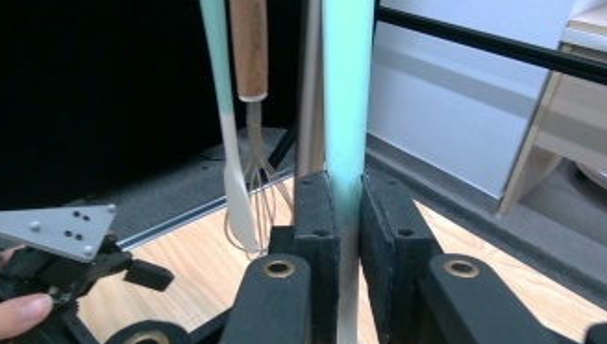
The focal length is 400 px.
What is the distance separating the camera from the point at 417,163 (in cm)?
172.7

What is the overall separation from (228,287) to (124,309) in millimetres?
115

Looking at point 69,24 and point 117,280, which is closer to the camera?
point 117,280

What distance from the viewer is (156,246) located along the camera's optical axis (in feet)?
1.738

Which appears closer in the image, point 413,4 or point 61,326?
point 61,326

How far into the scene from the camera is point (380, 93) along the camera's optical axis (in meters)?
1.757

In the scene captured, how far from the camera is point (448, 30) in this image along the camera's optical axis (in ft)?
3.680

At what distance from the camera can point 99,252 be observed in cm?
35.6

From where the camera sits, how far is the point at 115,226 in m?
1.464

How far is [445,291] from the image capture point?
0.203ft

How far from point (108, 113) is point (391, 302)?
1.472 m

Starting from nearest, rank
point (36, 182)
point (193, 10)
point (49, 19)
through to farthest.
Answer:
1. point (49, 19)
2. point (36, 182)
3. point (193, 10)

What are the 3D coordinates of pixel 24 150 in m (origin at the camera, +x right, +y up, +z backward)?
(-0.846, 0.064, -1.228)

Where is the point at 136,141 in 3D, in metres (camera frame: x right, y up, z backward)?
(-0.617, 0.112, -1.491)

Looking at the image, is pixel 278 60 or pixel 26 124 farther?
pixel 278 60

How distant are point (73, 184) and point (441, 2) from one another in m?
1.429

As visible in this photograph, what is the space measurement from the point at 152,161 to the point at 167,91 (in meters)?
0.289

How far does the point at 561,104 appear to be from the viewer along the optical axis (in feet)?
4.139

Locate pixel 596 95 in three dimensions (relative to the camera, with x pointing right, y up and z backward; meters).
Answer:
(0.880, 0.230, -1.186)

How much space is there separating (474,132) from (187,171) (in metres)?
1.194

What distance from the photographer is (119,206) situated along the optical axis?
1558 mm

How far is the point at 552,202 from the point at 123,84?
169.3 centimetres

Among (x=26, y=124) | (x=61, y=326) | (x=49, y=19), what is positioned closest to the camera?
(x=61, y=326)
